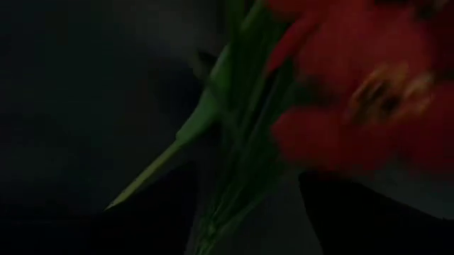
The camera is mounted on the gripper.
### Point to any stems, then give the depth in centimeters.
column 227, row 191, 12.1 centimetres

